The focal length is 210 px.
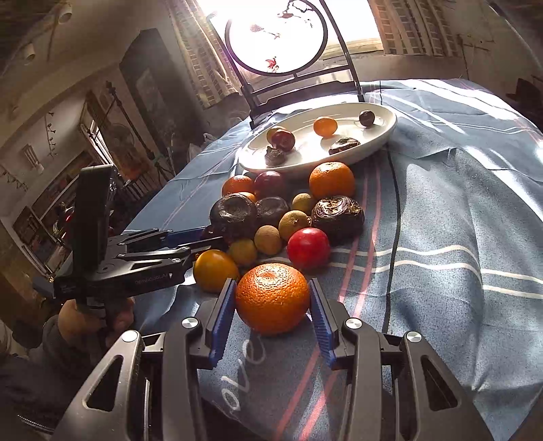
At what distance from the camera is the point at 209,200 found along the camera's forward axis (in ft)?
1.07

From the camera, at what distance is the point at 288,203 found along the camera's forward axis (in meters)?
0.22

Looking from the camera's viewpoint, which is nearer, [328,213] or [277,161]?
[328,213]

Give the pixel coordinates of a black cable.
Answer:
[398,220]

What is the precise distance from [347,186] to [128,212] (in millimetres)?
3721

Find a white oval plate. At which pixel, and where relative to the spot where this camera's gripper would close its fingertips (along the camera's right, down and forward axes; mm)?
(387, 130), offset (129, -151, 63)

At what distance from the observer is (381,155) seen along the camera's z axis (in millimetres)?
213

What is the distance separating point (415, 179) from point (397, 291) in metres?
0.11

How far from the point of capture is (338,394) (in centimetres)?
7.5

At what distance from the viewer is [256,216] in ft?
0.61

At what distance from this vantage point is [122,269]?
0.12 metres

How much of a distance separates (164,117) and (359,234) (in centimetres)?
192.6

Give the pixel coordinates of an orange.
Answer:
(273, 299)

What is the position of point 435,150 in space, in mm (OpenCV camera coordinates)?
(191, -95, 176)

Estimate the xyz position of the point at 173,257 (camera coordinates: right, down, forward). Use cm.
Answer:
(-8.1, 2.2, 15.7)

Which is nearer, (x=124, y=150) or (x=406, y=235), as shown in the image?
(x=406, y=235)

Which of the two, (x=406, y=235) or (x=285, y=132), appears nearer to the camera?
(x=406, y=235)

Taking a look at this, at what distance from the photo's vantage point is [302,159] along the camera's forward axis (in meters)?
0.28

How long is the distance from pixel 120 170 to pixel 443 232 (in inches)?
140.02

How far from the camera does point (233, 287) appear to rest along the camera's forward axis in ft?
0.37
